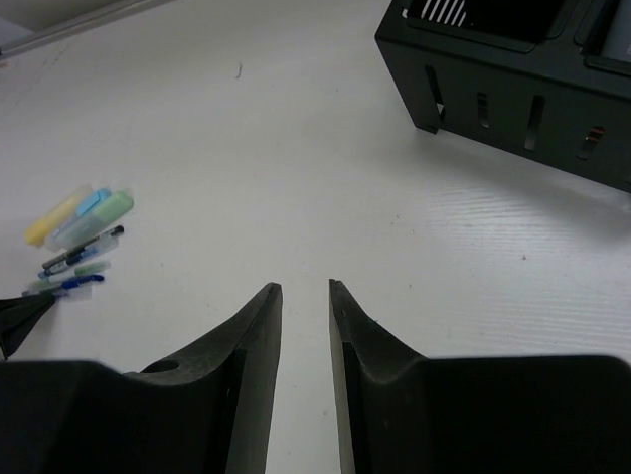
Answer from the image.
more remote of the point at (330, 162) and the point at (162, 58): point at (162, 58)
depth reading for the point at (342, 249) (inches): 13.9
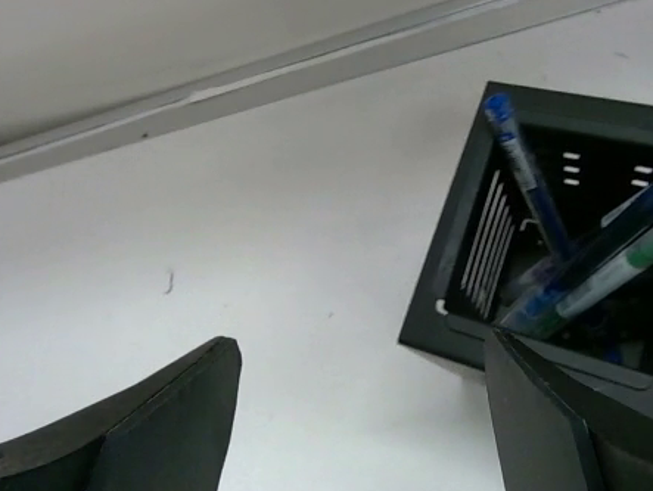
more remote of the point at (441, 286) and the point at (491, 487): point at (491, 487)
depth reading for the point at (488, 92) (inches): 8.7
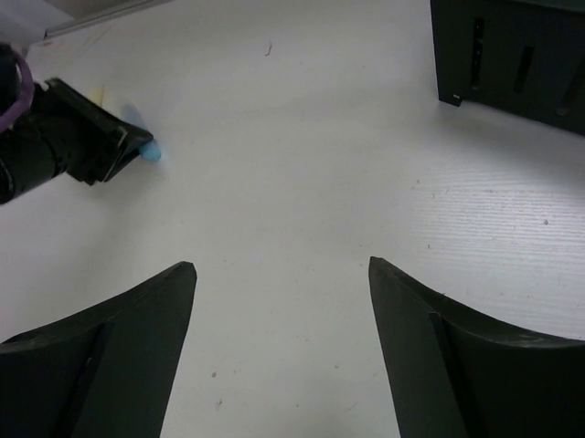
more remote of the point at (391, 411) and the point at (138, 55): point at (138, 55)
depth reading for the point at (266, 178) (inches): 15.2
